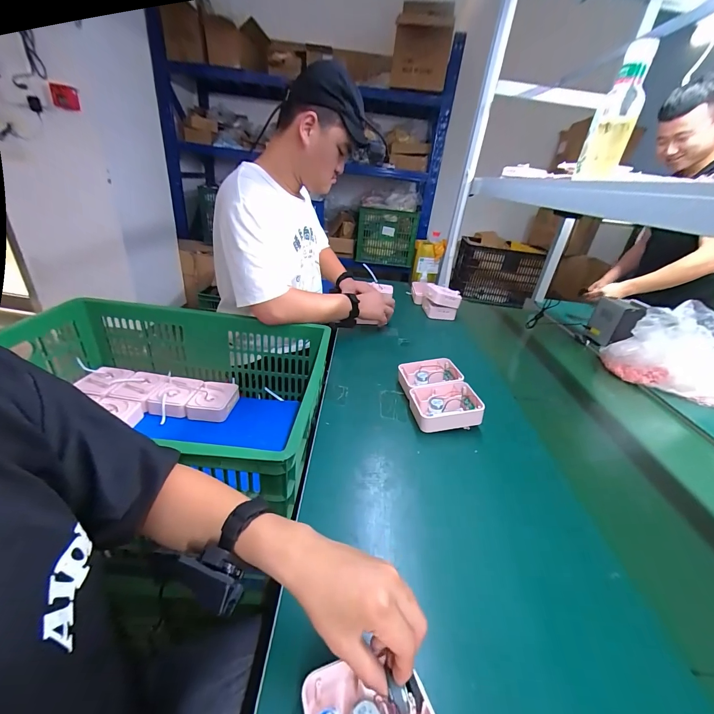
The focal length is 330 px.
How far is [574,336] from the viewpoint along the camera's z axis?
1.170m

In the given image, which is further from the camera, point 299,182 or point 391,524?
point 299,182

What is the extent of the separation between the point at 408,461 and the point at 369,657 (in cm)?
31.5

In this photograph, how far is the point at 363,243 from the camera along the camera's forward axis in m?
2.565

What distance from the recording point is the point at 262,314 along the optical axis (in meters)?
0.814

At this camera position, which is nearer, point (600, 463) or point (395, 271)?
point (600, 463)

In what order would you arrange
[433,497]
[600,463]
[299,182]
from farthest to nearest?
[299,182]
[600,463]
[433,497]

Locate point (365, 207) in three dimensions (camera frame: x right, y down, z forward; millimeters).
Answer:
(59, -1083, 2369)

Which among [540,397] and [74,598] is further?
[540,397]

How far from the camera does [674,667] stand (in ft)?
1.153

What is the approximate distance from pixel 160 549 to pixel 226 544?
1.273 ft

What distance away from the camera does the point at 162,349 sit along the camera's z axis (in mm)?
905

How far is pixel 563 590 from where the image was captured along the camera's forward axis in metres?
0.410

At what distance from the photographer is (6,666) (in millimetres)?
170

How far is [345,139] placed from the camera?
0.822 m

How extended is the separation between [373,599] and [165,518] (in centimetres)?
24.1

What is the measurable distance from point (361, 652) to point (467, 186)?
1.427 meters

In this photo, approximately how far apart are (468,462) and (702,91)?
156.6 cm

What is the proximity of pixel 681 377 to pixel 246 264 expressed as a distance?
1.107 m

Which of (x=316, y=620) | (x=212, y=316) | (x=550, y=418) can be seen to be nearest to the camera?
(x=316, y=620)

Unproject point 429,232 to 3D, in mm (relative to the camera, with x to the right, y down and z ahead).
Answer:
(584, -1003, 2638)

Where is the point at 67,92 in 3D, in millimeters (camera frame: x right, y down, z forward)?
(-1273, -1164, 1437)

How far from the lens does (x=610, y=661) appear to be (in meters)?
0.356
